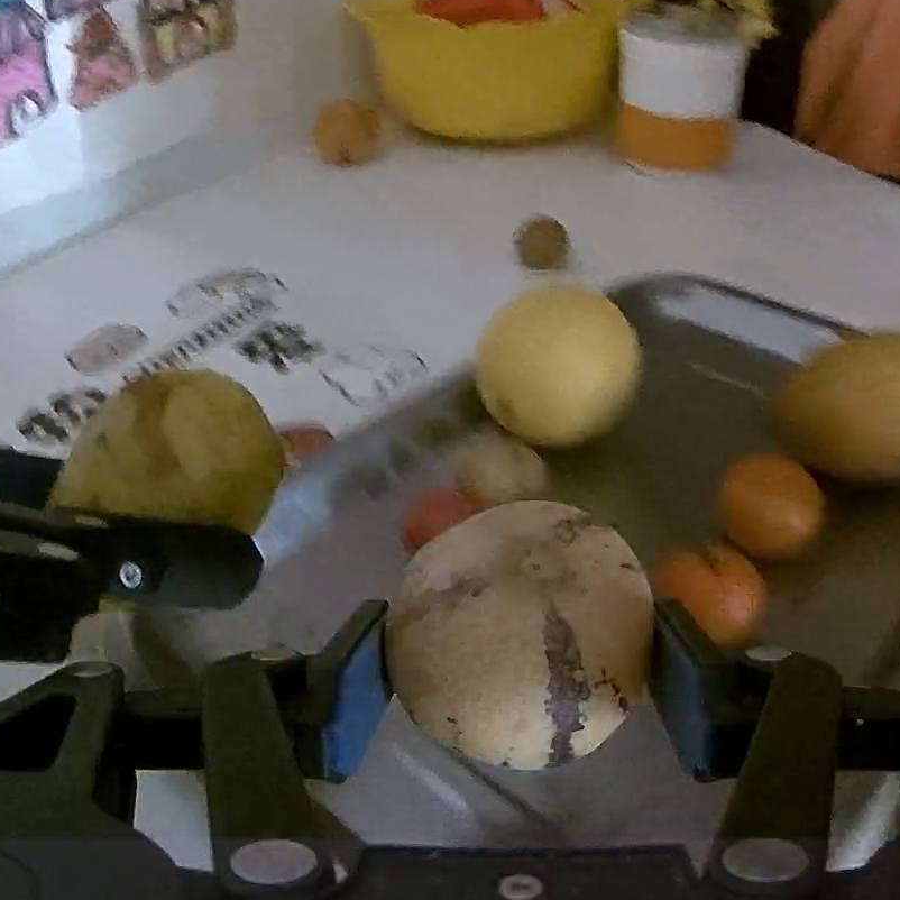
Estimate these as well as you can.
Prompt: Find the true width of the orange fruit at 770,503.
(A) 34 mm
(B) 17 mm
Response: (A) 34 mm

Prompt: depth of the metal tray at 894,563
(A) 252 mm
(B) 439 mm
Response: (A) 252 mm

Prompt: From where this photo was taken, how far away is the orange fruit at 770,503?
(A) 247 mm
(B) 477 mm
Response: (A) 247 mm

